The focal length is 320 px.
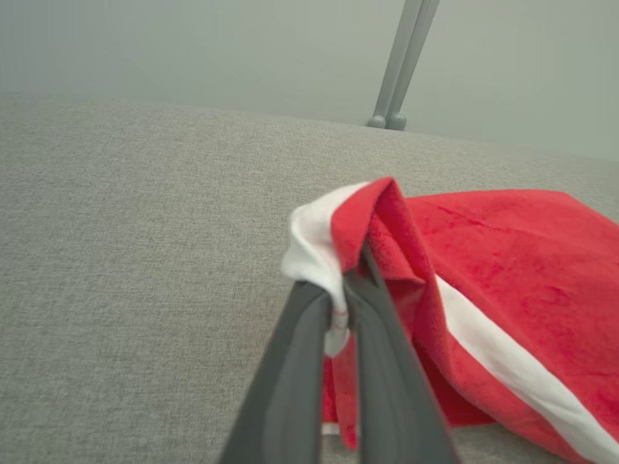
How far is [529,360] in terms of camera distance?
11.9 centimetres

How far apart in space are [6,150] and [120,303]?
17.1 cm

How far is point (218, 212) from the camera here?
0.212m

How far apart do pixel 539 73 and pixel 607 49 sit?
0.151 metres

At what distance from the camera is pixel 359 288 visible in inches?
2.99

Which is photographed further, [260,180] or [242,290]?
[260,180]

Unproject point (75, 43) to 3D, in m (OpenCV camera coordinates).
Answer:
(-0.383, -0.308, 0.507)

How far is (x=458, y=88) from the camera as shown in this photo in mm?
633

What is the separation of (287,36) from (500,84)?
18.23 inches

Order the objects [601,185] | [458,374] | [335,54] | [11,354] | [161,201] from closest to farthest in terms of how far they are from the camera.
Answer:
[458,374], [11,354], [161,201], [601,185], [335,54]

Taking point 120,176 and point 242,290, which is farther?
point 120,176

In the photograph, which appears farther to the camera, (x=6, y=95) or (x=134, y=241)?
(x=6, y=95)

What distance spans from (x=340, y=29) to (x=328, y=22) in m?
0.025

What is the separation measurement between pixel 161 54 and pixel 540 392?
650 millimetres

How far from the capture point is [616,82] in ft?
2.122

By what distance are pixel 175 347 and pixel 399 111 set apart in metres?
0.650

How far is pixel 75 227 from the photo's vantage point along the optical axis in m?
0.190

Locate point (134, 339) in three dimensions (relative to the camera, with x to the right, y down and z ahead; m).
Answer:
(-0.081, 0.050, 0.151)

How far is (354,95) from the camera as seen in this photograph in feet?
2.006

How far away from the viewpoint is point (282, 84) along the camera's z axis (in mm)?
586

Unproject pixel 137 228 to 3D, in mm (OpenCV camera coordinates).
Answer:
(-103, -2, 195)

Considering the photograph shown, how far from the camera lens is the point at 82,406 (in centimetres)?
13.2

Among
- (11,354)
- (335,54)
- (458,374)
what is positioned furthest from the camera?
(335,54)
